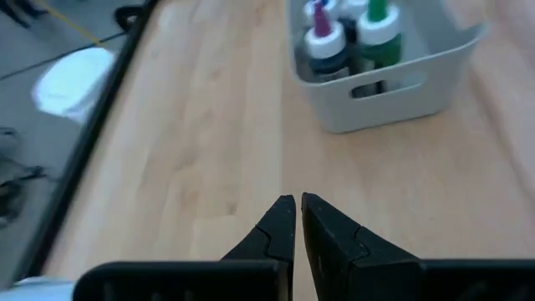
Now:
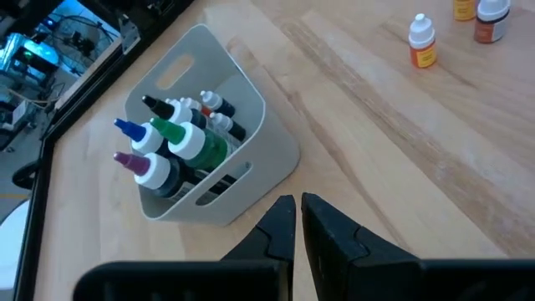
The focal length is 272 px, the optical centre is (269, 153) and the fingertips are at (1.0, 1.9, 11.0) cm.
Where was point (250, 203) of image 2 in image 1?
[375, 123]
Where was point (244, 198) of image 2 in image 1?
[378, 114]
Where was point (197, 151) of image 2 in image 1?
[383, 41]
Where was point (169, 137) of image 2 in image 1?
[372, 11]
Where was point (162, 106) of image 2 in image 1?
out of view
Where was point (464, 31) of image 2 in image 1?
out of view
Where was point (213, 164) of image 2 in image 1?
[384, 62]
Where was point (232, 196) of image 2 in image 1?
[373, 105]
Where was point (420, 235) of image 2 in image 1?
out of view
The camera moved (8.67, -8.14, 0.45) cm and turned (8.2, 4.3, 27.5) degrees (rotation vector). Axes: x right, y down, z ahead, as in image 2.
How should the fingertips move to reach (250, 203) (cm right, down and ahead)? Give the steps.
Same point in image 1: (375, 123)
Lens distortion: small
With the camera's turn undone = (375, 123) rotated by (-8.2, -4.3, -27.5) degrees = (336, 122)
Shift in x = 336 - 250 = 86 px
Pixels from centre = 336 - 269 = 67 px
Depth = (focal length * move right - pixels from centre * move ahead) / shift = (272 * 8.67 - 67 * 0.45) / 86 = (2358.24 - 30.15) / 86 = 2328.09 / 86 = 27.1 cm
Right of the camera = (x - centre x) * depth / focal length = (250 - 269) * 27.1 / 272 = -1.9 cm
Down from the camera = (y - centre y) * depth / focal length = (203 - 153) * 27.1 / 272 = 5.0 cm
Offset = (right, down, depth) - fingertips = (-1.9, 5.0, 27.1) - (1.0, 1.9, 11.0) = (-2.9, 3.1, 16.1) cm
Between the fingers? no
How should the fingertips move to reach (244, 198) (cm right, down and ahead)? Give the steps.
Same point in image 1: (378, 114)
Lens distortion: small
With the camera's turn undone = (378, 114) rotated by (-8.2, -4.3, -27.5) degrees = (334, 113)
Shift in x = 334 - 244 = 90 px
Pixels from centre = 334 - 269 = 65 px
Depth = (focal length * move right - pixels from centre * move ahead) / shift = (272 * 8.67 - 65 * 0.45) / 90 = (2358.24 - 29.25) / 90 = 2328.99 / 90 = 25.9 cm
Right of the camera = (x - centre x) * depth / focal length = (244 - 269) * 25.9 / 272 = -2.4 cm
Down from the camera = (y - centre y) * depth / focal length = (198 - 153) * 25.9 / 272 = 4.3 cm
Offset = (right, down, depth) - fingertips = (-2.4, 4.3, 25.9) - (1.0, 1.9, 11.0) = (-3.4, 2.4, 14.9) cm
Between the fingers? no
